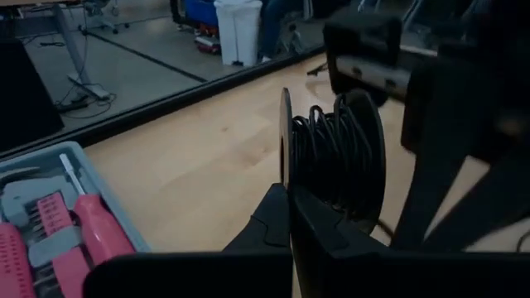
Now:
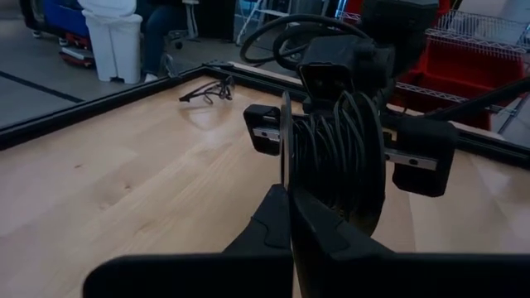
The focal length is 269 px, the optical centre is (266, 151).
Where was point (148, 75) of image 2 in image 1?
[264, 57]
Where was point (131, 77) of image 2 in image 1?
[249, 60]
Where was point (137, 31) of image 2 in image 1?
[257, 16]
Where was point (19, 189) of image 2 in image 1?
[184, 144]
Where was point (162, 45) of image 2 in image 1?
[278, 28]
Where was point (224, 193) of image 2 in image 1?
hidden
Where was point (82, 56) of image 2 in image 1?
[211, 43]
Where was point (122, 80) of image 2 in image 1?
[242, 63]
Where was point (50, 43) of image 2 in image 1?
[188, 34]
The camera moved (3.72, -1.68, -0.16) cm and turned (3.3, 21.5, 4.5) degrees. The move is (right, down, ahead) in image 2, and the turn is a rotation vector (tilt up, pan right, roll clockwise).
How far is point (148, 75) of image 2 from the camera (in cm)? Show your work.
Match in image 1: (264, 57)
Lens distortion: small
With the camera's turn undone = (264, 57) rotated by (-3.3, -21.5, -4.5) degrees = (151, 72)
Disparity in x = 151 − 148 = 3 px, too small to triangulate
Depth ≈ 257.8 cm
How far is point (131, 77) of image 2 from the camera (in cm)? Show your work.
Match in image 1: (249, 60)
Lens distortion: small
With the camera's turn undone = (249, 60) rotated by (-3.3, -21.5, -4.5) degrees = (134, 74)
Disparity in x = 134 − 131 = 3 px, too small to triangulate
Depth ≈ 254.5 cm
